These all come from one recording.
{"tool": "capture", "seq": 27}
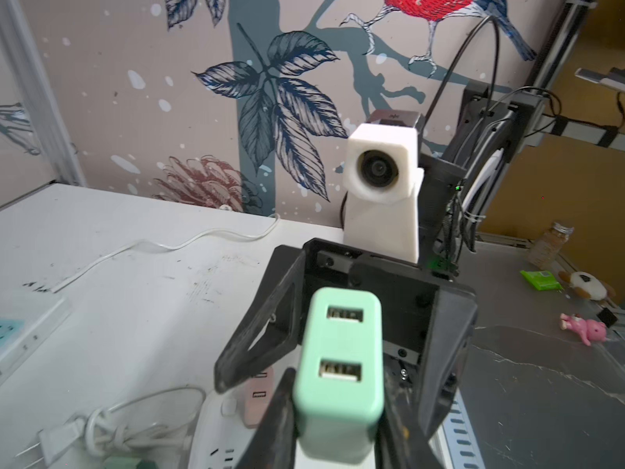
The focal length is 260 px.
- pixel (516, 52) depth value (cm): 46.2
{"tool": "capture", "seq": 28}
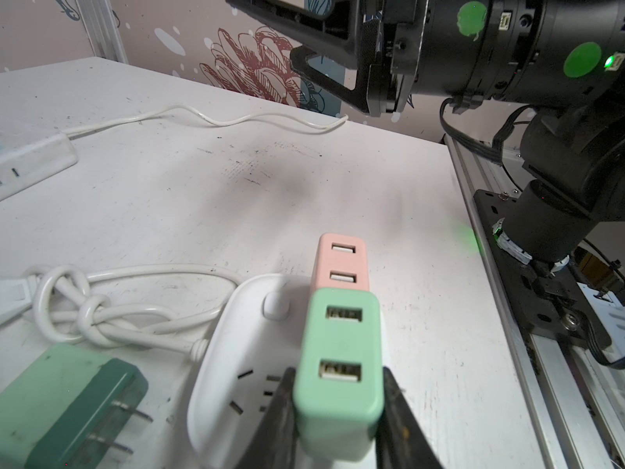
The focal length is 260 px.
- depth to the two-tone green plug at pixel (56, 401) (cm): 12.6
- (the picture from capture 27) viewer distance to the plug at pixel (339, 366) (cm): 7.9
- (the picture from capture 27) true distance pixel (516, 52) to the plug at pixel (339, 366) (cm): 65.2
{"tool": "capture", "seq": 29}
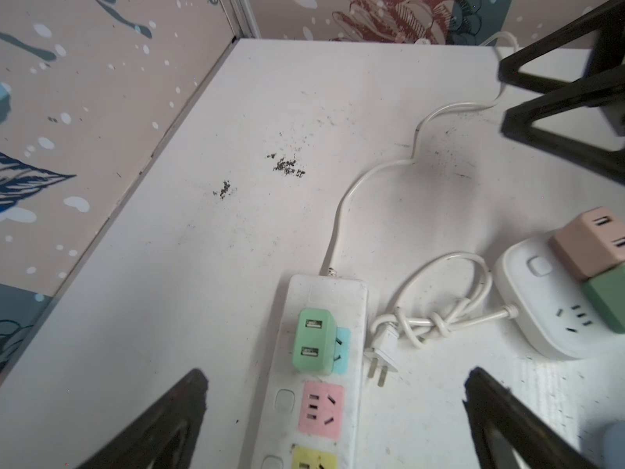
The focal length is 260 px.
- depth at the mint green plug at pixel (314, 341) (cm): 19.3
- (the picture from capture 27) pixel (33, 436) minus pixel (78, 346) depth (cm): -7.7
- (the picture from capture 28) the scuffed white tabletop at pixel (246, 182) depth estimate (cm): 30.3
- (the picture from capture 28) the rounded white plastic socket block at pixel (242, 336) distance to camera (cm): 14.9
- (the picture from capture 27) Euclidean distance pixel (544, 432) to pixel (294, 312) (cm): 41.0
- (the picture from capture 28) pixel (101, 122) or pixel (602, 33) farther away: pixel (101, 122)
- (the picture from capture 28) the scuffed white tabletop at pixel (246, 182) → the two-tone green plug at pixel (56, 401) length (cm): 21.8
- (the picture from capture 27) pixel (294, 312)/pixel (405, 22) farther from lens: pixel (405, 22)
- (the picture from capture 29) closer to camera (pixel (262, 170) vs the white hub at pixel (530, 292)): white hub at pixel (530, 292)
